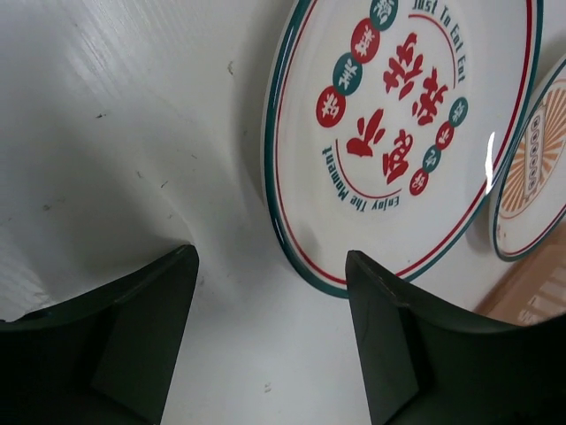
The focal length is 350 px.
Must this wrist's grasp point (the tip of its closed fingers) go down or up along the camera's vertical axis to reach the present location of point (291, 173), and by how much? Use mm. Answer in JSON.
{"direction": "up", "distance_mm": 36}

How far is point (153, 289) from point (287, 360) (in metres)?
0.142

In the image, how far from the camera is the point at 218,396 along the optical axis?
195 millimetres

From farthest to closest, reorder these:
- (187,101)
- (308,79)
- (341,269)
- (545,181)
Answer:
(545,181) → (341,269) → (308,79) → (187,101)

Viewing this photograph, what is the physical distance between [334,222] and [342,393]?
165 mm

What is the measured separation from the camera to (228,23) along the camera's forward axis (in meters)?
0.122

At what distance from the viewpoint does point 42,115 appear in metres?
0.103

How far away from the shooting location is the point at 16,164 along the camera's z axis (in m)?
0.104

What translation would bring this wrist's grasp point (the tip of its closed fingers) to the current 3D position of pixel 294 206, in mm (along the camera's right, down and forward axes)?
(12, -21, 19)

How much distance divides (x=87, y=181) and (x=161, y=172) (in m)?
0.025

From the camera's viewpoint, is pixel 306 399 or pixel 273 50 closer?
pixel 273 50

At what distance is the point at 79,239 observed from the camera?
122 mm

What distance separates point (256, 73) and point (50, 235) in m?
0.094

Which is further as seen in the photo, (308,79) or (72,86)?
(308,79)

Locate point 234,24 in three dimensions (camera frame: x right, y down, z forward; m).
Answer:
(-0.017, -0.068, 0.123)

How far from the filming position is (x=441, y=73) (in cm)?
19.3

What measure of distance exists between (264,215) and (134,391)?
9.2 centimetres

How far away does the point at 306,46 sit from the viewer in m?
0.139

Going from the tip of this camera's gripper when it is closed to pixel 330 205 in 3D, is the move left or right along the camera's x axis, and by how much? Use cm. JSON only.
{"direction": "right", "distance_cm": 3.1}

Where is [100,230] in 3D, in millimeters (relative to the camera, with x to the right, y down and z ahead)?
(-66, 5, 125)

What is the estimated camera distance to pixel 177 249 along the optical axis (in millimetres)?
141

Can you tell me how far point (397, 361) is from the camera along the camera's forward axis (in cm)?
8.0

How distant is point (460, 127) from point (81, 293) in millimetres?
229

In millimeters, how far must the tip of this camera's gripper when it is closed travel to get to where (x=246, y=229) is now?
19

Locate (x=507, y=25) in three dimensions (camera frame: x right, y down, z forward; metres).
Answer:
(0.128, -0.108, 0.196)

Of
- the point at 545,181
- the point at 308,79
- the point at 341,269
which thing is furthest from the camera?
the point at 545,181

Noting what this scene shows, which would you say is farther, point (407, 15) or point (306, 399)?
point (306, 399)
